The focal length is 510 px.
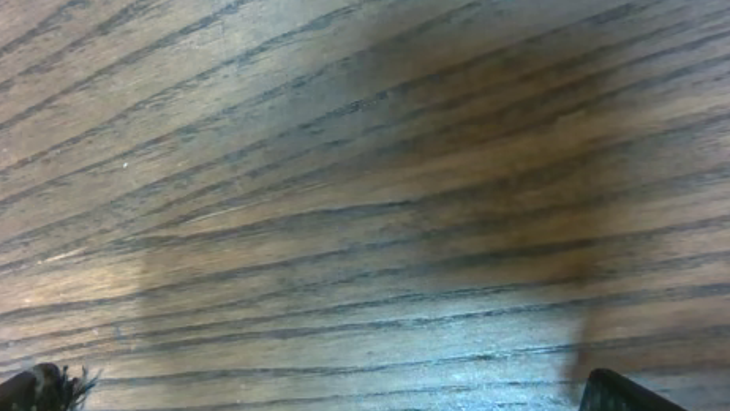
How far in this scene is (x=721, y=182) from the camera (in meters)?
0.091

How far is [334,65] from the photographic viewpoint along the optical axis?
95 millimetres

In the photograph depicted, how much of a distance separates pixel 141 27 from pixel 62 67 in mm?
21

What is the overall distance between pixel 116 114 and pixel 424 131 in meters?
0.064

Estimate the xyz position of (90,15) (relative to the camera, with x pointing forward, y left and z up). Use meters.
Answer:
(0.099, 0.055, 0.038)

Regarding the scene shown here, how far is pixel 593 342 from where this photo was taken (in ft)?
0.338

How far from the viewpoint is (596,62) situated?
88 mm

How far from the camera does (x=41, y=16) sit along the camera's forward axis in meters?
0.101

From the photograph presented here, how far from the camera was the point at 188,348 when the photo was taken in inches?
4.71

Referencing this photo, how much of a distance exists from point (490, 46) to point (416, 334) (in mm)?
59

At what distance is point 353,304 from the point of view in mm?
109

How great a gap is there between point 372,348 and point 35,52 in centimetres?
9.6

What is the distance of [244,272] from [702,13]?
0.314 ft

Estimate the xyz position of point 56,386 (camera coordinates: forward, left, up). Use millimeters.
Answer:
(85, 53, -31)

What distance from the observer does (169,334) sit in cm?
11.9

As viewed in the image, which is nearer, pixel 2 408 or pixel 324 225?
pixel 2 408

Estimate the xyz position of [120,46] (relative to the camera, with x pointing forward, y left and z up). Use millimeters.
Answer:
(100, 49, 32)

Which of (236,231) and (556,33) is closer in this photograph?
(556,33)

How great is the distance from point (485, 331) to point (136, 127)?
0.275ft

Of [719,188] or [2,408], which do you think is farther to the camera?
[719,188]

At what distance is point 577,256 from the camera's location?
0.099m
